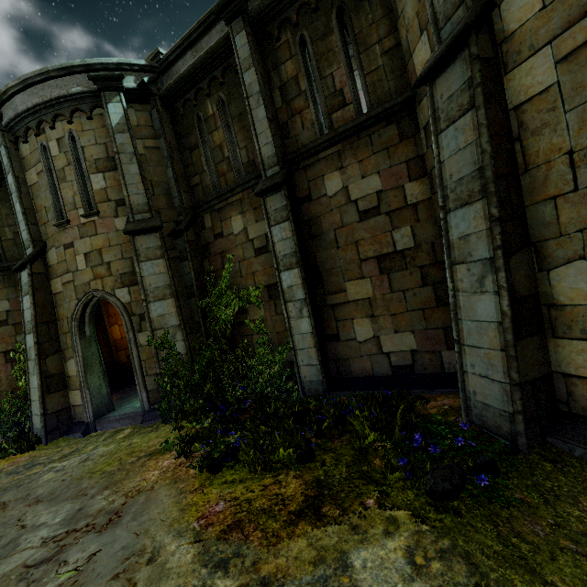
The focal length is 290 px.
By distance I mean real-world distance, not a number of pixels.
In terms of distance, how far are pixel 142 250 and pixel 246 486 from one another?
675 cm

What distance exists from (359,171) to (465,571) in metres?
6.52

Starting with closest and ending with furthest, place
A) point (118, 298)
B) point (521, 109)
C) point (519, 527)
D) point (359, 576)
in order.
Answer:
point (359, 576) < point (519, 527) < point (521, 109) < point (118, 298)

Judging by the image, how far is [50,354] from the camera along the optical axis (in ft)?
29.2

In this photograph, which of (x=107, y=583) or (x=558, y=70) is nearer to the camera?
(x=107, y=583)

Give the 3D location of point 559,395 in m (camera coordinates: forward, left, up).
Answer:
(3.86, -3.51, -1.35)

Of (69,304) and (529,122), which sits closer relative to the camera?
(529,122)

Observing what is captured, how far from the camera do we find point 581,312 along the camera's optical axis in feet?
11.5

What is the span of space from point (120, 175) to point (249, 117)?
4.18 meters

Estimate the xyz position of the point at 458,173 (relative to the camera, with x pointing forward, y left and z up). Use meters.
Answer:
(4.14, -2.32, 1.69)

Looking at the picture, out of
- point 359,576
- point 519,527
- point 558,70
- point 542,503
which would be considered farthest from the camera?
point 558,70

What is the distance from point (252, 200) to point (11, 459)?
9358 millimetres

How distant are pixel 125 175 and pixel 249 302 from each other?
5.17 metres

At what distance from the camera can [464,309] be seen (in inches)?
169

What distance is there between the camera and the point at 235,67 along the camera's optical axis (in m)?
7.86

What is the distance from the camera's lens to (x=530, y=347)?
3.82m

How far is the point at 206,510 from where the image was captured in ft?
12.8

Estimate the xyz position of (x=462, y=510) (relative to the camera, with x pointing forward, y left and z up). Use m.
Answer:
(2.98, -1.72, -2.20)

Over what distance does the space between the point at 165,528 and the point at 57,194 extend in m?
9.76

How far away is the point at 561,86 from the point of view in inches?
133

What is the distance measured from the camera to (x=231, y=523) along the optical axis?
11.7 ft

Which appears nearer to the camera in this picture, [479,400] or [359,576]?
[359,576]

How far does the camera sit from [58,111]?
28.3ft
